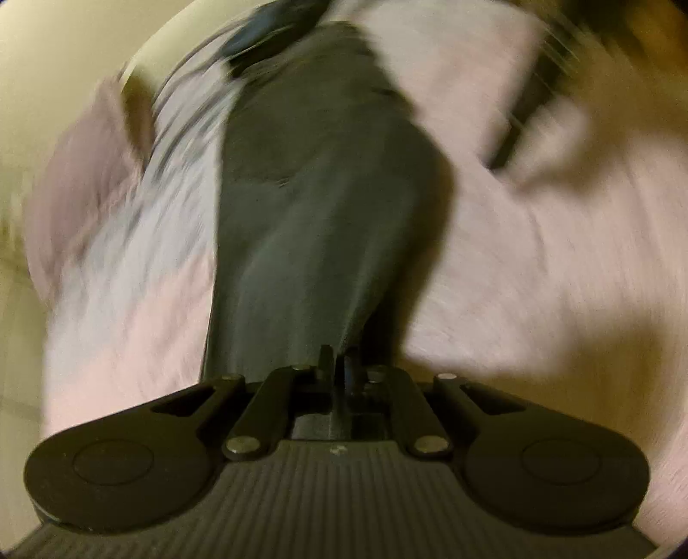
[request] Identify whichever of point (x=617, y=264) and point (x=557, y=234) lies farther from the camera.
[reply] point (x=557, y=234)
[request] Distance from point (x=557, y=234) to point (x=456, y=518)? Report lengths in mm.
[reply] 176 mm
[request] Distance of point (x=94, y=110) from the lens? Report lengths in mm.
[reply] 580 mm
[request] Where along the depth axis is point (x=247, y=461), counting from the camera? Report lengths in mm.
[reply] 57 mm
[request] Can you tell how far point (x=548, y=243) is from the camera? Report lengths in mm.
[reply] 162 mm
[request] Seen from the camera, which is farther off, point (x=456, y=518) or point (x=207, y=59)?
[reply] point (x=207, y=59)
